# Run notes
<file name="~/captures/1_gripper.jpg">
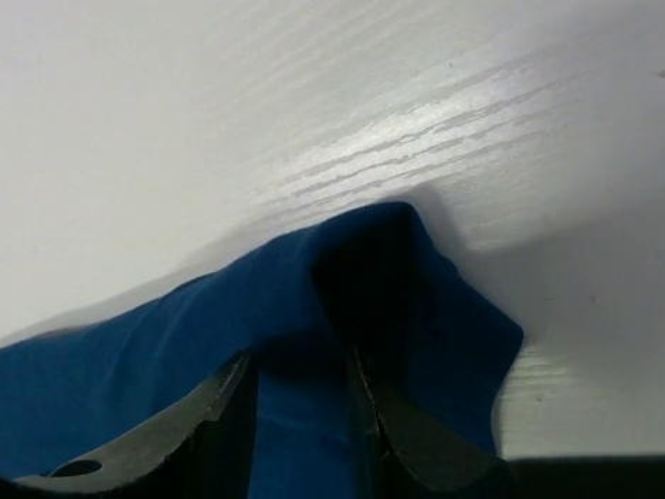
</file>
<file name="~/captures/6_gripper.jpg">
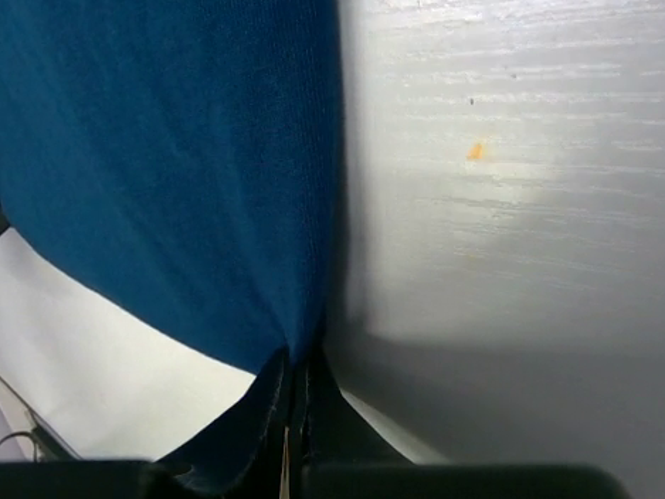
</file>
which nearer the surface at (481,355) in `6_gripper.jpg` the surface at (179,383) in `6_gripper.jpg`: the surface at (481,355) in `6_gripper.jpg`
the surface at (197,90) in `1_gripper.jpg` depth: 186 millimetres
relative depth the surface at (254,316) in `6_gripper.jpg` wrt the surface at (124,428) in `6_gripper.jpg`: -179 millimetres
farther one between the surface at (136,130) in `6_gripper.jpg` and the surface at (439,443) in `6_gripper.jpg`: the surface at (136,130) in `6_gripper.jpg`
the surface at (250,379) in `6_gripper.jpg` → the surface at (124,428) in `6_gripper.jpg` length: 189 millimetres
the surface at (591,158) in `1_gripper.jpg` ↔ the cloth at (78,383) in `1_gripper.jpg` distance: 221 millimetres
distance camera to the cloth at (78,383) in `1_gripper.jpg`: 243 millimetres
